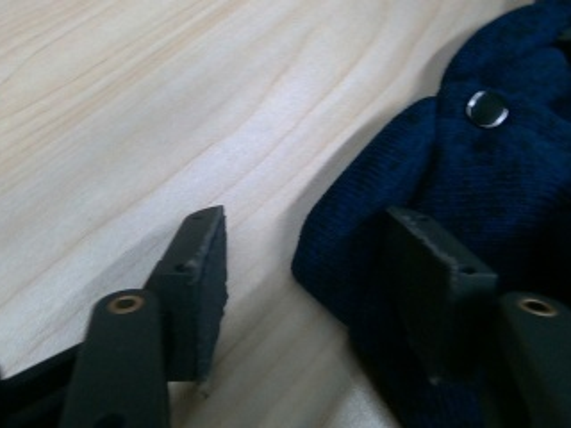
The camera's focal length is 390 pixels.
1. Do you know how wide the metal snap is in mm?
12 millimetres
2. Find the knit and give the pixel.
(518, 179)
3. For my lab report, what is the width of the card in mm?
card not visible
